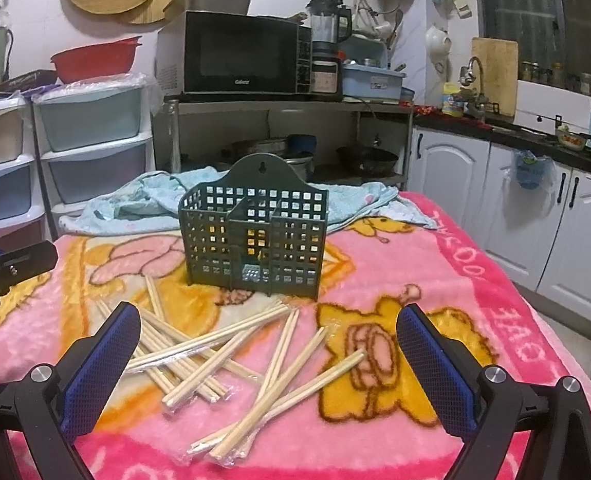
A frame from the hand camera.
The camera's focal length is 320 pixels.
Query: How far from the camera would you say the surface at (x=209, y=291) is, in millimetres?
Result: 390
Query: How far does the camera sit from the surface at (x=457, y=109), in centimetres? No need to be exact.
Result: 165
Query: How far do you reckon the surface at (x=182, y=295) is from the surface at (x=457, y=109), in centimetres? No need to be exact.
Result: 192
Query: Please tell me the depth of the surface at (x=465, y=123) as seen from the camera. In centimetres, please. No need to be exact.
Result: 123
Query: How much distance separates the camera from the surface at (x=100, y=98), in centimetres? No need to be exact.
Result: 64
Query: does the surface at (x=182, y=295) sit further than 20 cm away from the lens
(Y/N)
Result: Y.
